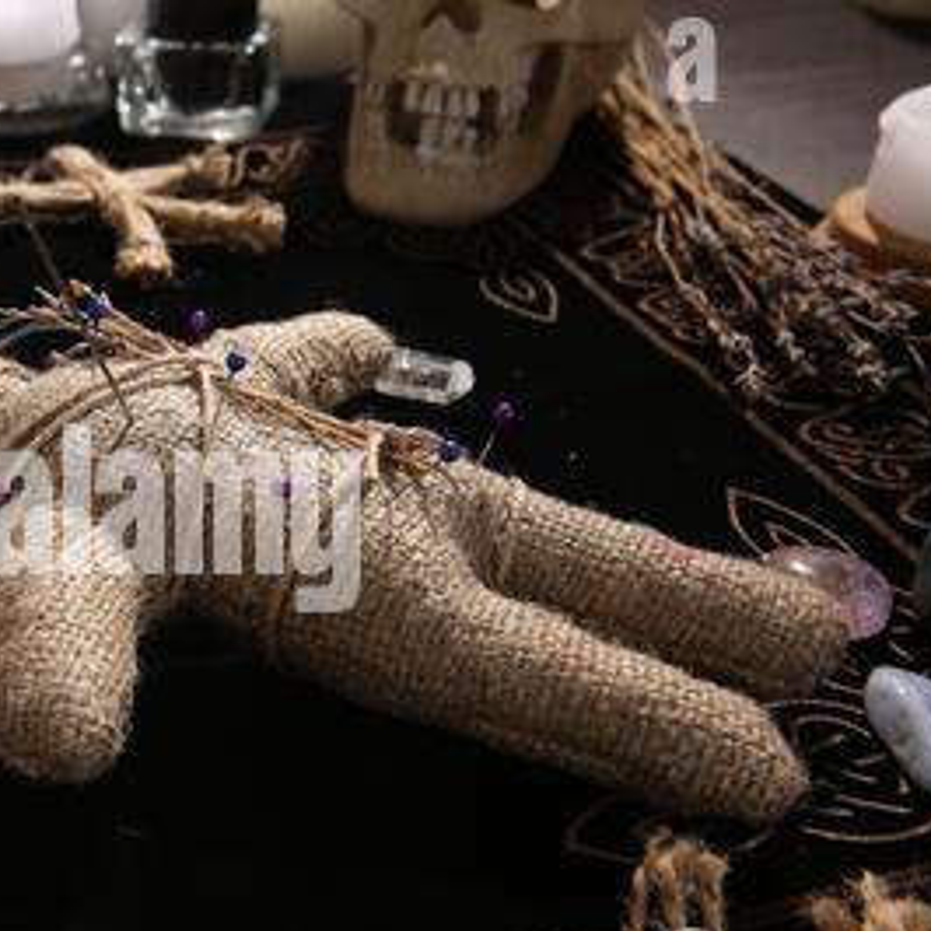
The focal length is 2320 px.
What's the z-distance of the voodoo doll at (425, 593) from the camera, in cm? Its depth is about 52.3 cm.
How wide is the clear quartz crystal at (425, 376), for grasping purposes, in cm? Approximately 1.2 cm.
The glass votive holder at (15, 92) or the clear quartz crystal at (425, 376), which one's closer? The clear quartz crystal, I think.
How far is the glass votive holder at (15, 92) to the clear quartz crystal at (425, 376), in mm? Estimated: 210 mm.
